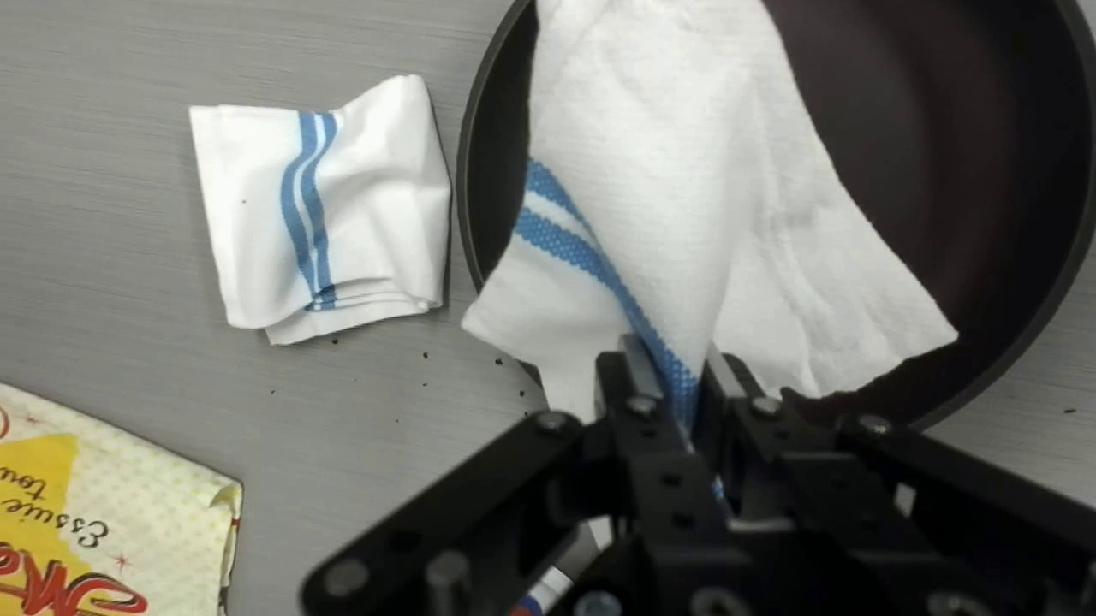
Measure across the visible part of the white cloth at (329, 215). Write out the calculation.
Real size ≈ 14.4 cm
Opposite edges: (313, 113), (348, 327)
Size in the image = √((348 − 313)² + (327 − 113)²) = 217 px
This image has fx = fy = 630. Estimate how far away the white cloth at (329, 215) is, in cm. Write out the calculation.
Distance from the camera = focal length × real size ÷ size in the image = 630 × 14.4 ÷ 217 = 41.8 cm
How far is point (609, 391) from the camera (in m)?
0.142
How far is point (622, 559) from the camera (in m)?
0.091
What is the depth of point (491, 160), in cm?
37.8
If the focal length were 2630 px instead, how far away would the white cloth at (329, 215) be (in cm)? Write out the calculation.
Distance from the camera = focal length × real size ÷ size in the image = 2630 × 14.4 ÷ 217 = 174.5 cm
